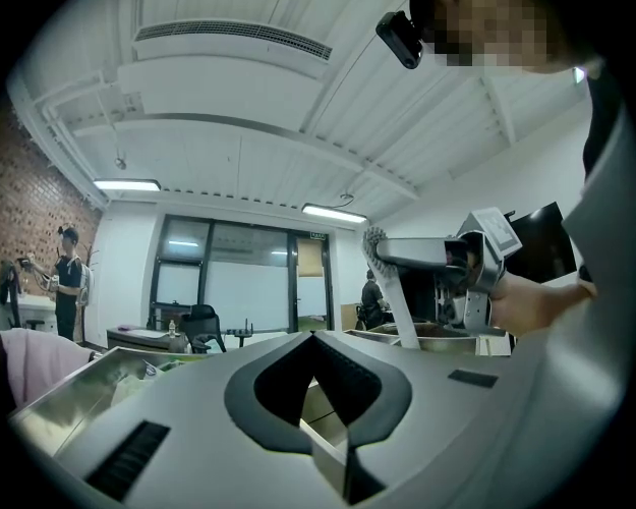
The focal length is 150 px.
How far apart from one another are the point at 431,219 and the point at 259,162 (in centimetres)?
305.8

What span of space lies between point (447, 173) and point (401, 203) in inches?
44.40

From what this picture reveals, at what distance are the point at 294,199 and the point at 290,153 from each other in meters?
1.130

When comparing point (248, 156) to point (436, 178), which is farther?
point (436, 178)

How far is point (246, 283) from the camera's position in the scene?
2829 mm

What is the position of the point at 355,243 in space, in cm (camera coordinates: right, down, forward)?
(101.1, -28.8, 404.8)

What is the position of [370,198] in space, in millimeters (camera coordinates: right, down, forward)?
(1096, -1172, 2987)

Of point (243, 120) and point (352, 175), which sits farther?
point (352, 175)

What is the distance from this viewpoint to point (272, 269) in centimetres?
313.6

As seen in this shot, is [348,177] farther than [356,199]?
No

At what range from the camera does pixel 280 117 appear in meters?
1.049

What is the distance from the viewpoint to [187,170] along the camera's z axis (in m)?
1.776

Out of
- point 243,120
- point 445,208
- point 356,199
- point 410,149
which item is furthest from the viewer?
point 356,199

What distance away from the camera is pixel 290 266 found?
130.98 inches

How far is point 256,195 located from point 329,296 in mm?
2708

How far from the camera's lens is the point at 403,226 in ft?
9.842

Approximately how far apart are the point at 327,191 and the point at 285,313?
2556 mm

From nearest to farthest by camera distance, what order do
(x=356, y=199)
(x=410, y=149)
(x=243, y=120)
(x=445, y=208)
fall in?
(x=243, y=120) < (x=410, y=149) < (x=445, y=208) < (x=356, y=199)

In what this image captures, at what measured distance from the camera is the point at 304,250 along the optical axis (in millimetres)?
3618

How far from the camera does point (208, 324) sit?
1.576m

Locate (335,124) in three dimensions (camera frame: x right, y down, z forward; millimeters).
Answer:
(212, -1570, 1526)

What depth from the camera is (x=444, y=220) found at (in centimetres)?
221.6

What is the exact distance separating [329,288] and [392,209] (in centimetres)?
239.9
